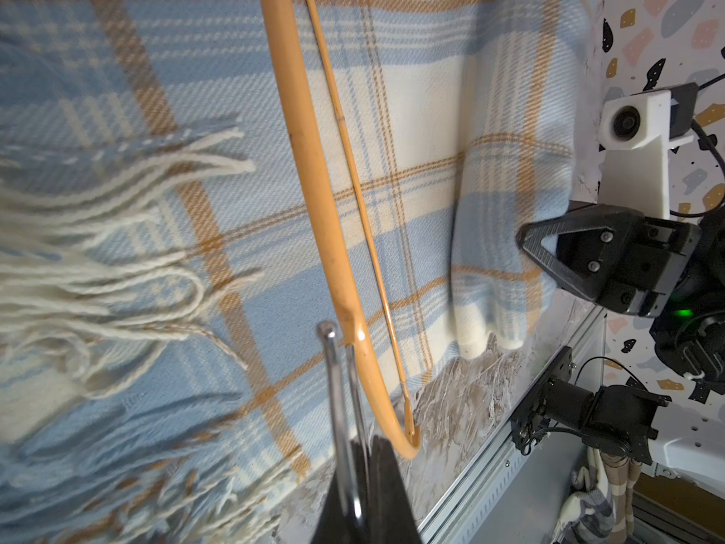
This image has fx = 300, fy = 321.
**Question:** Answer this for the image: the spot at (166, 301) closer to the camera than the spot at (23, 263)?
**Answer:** no

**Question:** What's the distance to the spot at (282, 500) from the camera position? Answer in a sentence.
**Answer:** I'd say 21.2 centimetres.

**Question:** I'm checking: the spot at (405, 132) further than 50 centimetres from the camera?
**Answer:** no

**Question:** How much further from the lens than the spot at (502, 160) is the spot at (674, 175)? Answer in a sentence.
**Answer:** I'd say 28.6 centimetres.

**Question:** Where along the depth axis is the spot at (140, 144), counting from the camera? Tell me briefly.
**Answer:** Depth: 14.0 centimetres.

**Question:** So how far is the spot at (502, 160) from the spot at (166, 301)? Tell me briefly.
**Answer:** About 23.5 centimetres.

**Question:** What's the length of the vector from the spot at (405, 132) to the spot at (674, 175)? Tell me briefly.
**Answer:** Roughly 58.0 centimetres.

